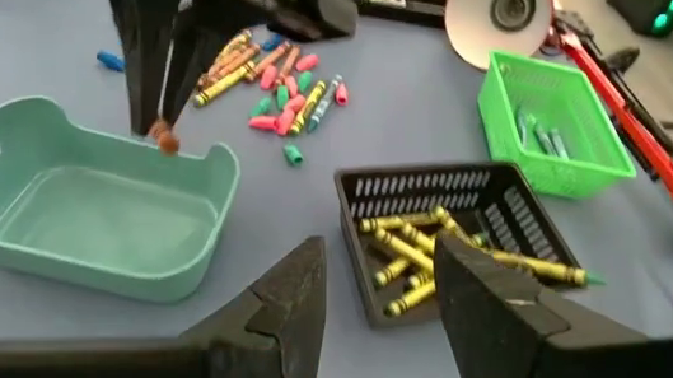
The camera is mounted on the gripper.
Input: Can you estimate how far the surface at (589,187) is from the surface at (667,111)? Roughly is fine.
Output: approx. 263 centimetres
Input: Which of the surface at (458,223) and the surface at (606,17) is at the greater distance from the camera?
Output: the surface at (606,17)
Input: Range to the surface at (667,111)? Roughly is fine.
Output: approx. 235 centimetres
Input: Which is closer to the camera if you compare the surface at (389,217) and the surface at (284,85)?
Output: the surface at (389,217)
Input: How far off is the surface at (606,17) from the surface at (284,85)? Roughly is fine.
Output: approx. 349 centimetres
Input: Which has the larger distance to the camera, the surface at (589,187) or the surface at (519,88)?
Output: the surface at (519,88)
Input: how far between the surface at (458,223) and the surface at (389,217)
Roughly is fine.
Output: approx. 6 centimetres
